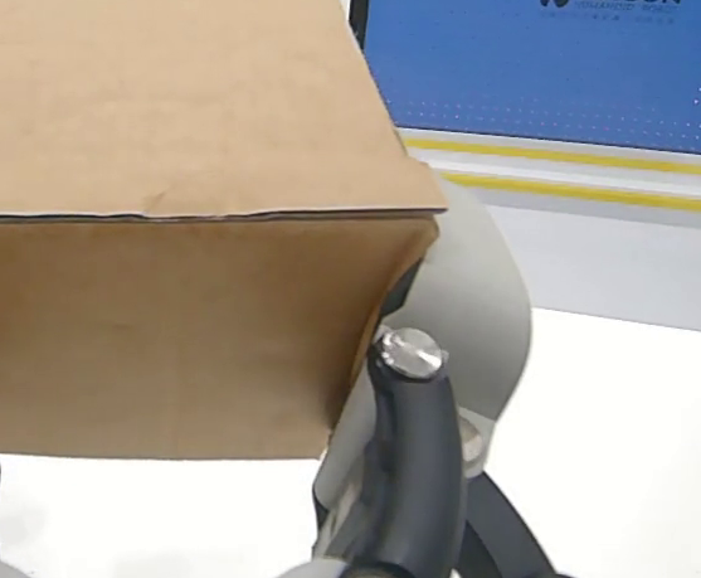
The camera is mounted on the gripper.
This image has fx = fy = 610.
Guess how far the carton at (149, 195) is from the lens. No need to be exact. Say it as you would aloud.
three inches
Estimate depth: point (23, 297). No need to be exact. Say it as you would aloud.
three inches
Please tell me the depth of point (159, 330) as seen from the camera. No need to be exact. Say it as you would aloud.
four inches
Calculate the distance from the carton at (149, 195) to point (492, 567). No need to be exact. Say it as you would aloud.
three inches
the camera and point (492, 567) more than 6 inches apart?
nope
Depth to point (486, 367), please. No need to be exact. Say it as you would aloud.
four inches
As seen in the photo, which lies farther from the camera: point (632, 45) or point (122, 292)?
point (632, 45)
